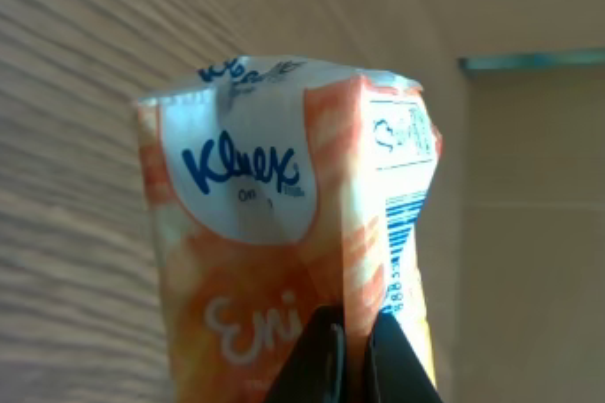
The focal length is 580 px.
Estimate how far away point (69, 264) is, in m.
0.208
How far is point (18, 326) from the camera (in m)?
0.189
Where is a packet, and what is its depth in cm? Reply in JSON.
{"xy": [291, 142], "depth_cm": 9.5}
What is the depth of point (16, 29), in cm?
19.3
